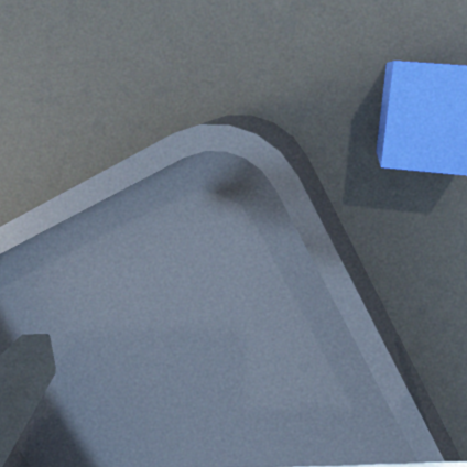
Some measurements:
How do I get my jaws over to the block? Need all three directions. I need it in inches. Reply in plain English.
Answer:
1.8 in to the right, 1.8 in up and 1.5 in forward, relative to the hand.
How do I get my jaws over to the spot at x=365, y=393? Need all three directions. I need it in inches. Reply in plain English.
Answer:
1.4 in to the right, 2.5 in down and 2.3 in forward, relative to the hand.
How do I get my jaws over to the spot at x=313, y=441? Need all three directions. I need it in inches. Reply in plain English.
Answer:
0.6 in to the right, 3.4 in down and 2.3 in forward, relative to the hand.
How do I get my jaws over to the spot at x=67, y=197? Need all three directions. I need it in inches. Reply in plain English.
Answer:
2.5 in to the left, 0.8 in up and 1.9 in forward, relative to the hand.
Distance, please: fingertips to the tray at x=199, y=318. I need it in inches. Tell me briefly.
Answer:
Distance is 3.3 in.
